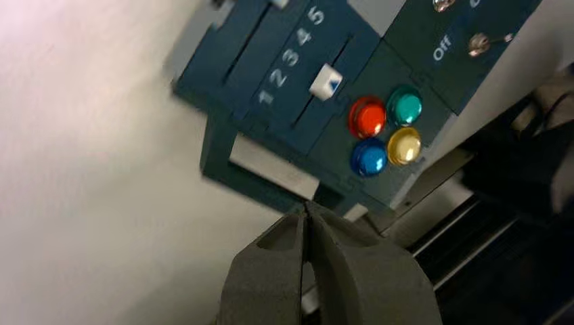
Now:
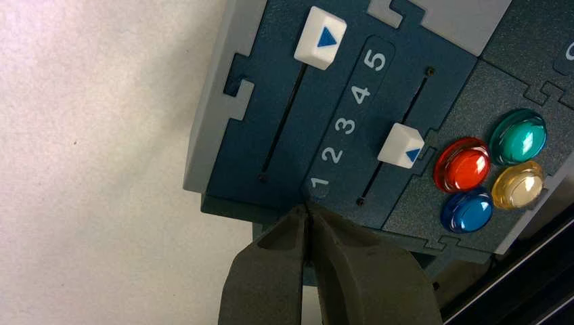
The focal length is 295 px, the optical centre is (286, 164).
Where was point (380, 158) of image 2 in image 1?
[311, 88]
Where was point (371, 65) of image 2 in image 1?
[313, 18]
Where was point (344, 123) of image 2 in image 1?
[291, 54]
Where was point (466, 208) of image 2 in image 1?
[369, 156]
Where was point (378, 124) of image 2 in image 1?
[313, 64]
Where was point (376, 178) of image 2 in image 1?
[307, 109]
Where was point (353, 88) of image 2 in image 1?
[300, 30]
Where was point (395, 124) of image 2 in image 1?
[325, 64]
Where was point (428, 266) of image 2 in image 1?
[338, 205]
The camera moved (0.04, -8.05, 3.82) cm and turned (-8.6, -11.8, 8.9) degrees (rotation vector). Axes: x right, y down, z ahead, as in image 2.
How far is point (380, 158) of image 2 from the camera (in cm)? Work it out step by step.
In image 1: (311, 88)
Lens distortion: small
Corrected for the turn = (311, 88) rotated by (8.6, 11.8, -8.9) degrees = (360, 26)
Parallax in y = 26 - 158 = -132 px
Pixels from centre = 26 - 164 = -138 px
Depth = (focal length * move down - pixels from centre * move ahead) / parallax = (295 * (-8.05) - (-138) * 3.82) / (-132) = (-2374.75 - (-527.16)) / (-132) = -1847.59 / (-132) = 14.0 cm
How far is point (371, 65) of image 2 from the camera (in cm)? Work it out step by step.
In image 1: (313, 18)
Lens distortion: small
Corrected for the turn = (313, 18) rotated by (8.6, 11.8, -8.9) degrees = (352, -56)
Parallax in y = -56 - 65 = -121 px
Pixels from centre = -56 - 164 = -220 px
Depth = (focal length * move down - pixels from centre * move ahead) / parallax = (295 * (-8.05) - (-220) * 3.82) / (-121) = (-2374.75 - (-840.4)) / (-121) = -1534.35 / (-121) = 12.7 cm
